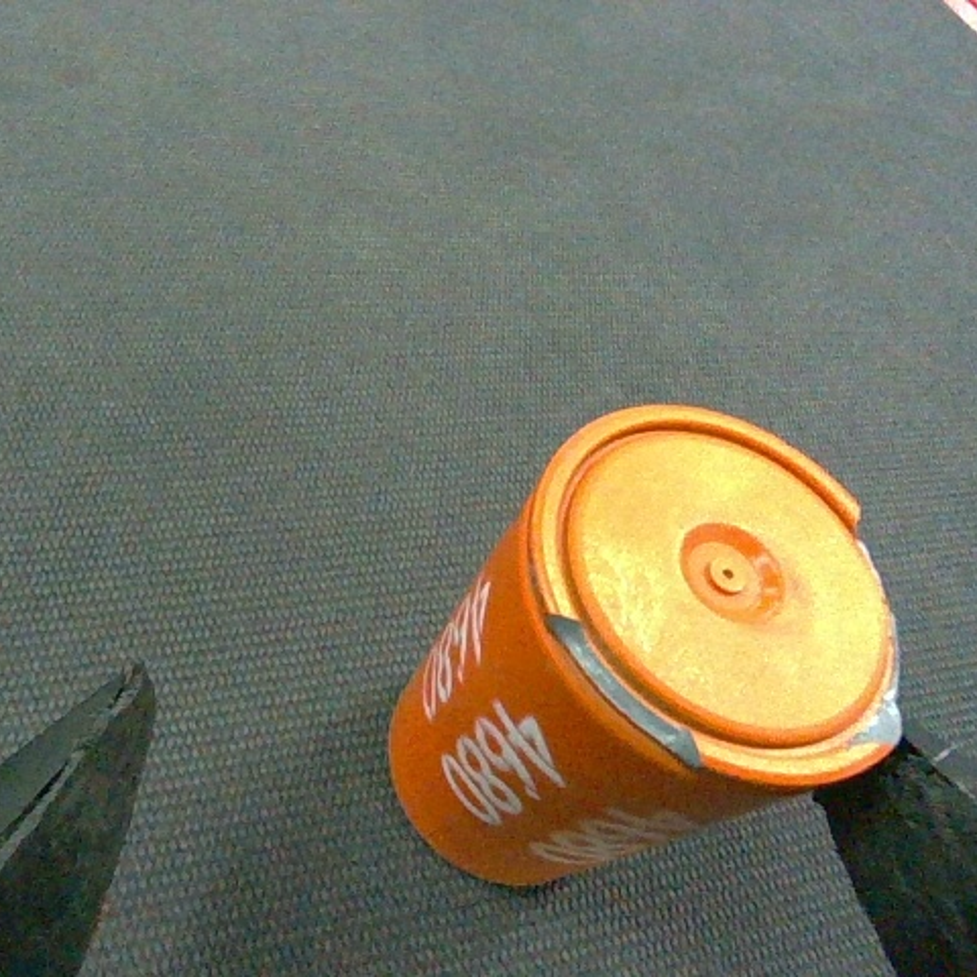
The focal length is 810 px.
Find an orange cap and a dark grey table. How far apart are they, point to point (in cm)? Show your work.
Orange cap: pixel (648, 650), depth ≈ 7.9 cm
Dark grey table: pixel (131, 306), depth ≈ 20.6 cm
Gap across the image ≈ 11.2 cm
Depth gap = 20.6 - 7.9 = 12.7 cm
Straight-line distance = √(gap across the image² + depth gap²) = √(11.2² + 12.7²) = 16.9 cm
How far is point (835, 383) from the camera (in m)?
0.24
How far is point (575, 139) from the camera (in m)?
0.29
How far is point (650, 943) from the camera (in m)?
0.14
